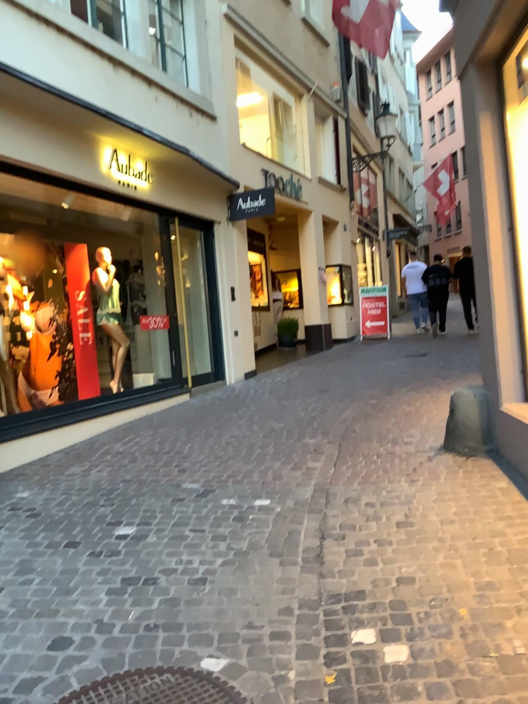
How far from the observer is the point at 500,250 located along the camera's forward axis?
12.4 ft

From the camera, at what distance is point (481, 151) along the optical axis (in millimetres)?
3826

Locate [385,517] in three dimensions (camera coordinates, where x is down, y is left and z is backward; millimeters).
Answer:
(962, -681, -3268)

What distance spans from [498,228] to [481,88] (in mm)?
904

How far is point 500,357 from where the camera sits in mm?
3836

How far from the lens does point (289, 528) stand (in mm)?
3238

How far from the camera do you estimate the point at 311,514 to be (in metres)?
3.41

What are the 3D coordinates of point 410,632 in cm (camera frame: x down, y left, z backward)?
(106, -54, -217)

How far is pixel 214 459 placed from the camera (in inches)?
184

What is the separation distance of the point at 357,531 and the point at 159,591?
1100 mm

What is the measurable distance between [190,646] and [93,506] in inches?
67.6

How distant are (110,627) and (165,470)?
213 cm

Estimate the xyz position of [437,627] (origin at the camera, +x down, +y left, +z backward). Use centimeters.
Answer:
(105, -65, -218)

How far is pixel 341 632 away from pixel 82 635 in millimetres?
1001

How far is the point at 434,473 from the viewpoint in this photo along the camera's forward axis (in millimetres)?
3885

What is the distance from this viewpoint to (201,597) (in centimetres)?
255

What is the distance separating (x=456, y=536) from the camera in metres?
2.92
